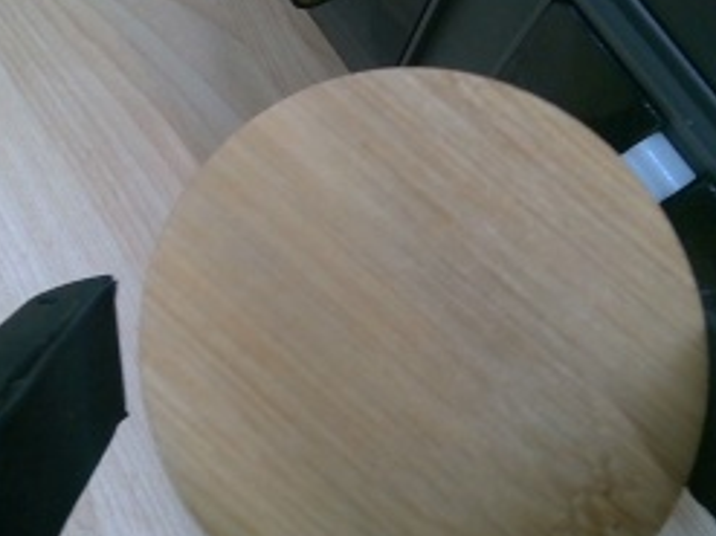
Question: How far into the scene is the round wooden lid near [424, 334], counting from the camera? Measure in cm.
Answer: 7.4 cm

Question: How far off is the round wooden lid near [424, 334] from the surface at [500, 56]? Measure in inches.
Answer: 4.2 in

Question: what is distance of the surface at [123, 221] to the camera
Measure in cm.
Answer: 22.6 cm

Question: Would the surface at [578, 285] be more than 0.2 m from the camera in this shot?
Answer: No

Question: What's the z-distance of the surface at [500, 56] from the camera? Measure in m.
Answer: 0.158 m

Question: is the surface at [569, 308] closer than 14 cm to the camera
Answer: Yes

